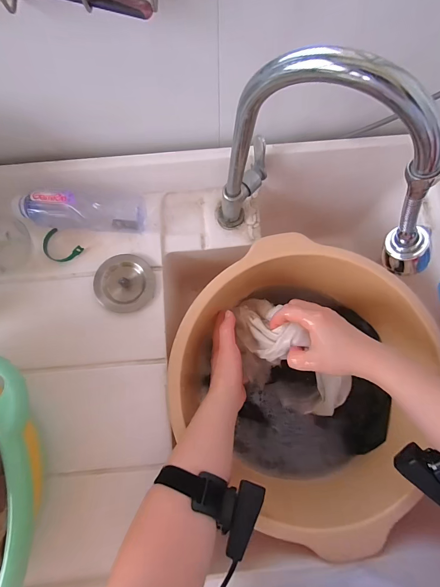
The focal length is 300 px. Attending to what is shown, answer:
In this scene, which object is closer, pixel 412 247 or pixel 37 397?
pixel 412 247

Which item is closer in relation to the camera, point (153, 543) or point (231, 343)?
point (153, 543)

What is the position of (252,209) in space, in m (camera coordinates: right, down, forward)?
(0.052, -0.133, 0.477)

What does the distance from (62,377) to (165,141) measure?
40.7 centimetres

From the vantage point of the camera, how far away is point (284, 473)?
1.616 ft

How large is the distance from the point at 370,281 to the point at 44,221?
1.636ft

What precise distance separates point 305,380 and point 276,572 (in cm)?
24.7

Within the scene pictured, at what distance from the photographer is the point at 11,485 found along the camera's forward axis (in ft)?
0.84

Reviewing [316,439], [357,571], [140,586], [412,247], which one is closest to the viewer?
[140,586]

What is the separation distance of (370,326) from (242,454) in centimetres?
30.9

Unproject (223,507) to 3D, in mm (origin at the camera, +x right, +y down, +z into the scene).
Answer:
(4, 230, 321)

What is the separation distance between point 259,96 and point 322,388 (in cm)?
42.5

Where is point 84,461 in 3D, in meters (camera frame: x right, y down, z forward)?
(-0.178, 0.220, 0.391)

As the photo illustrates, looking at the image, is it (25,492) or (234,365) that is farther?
(234,365)

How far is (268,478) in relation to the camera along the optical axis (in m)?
0.49

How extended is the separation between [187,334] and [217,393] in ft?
0.29

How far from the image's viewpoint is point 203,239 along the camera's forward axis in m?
0.47

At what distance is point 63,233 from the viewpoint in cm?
46.0

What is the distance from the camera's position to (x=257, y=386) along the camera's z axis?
50.3 cm

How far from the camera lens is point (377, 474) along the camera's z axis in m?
0.47

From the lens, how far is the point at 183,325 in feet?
1.36

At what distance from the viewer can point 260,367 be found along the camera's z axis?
50.4cm

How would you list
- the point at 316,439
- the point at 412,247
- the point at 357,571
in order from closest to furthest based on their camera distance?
the point at 412,247 < the point at 357,571 < the point at 316,439
